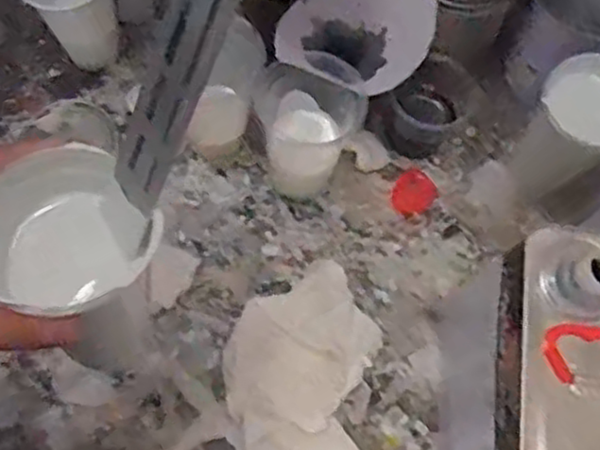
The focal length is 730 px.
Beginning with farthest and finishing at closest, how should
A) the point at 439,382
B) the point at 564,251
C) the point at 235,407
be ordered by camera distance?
the point at 439,382
the point at 235,407
the point at 564,251

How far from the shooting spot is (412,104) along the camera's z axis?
2.246 ft

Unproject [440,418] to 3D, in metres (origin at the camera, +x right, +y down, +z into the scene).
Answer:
(0.119, 0.164, 0.630)

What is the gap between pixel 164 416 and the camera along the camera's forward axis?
0.610 metres

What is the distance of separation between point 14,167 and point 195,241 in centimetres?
35.1

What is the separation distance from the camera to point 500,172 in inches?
27.62

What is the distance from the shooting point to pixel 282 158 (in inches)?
23.88

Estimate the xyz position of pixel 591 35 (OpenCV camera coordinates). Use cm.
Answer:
(24.8, -16.2, 63.8)

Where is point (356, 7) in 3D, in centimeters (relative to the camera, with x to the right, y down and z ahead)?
(5.0, -19.4, 65.0)

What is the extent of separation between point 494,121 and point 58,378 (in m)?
0.470

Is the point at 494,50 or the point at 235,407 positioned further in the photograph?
the point at 494,50

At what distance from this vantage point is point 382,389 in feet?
2.090

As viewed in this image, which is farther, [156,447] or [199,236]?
[199,236]

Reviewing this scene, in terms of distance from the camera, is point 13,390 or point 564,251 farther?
point 13,390

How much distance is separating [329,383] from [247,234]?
0.160 metres

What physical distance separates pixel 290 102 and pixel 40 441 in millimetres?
355

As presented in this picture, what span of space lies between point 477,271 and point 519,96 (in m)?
0.172

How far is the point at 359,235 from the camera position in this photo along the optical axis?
0.679 metres

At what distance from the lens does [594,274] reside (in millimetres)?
456

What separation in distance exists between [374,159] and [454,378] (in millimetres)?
212

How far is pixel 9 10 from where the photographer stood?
26.36 inches

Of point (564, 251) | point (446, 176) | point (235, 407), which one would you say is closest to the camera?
point (564, 251)

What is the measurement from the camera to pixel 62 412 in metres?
0.608
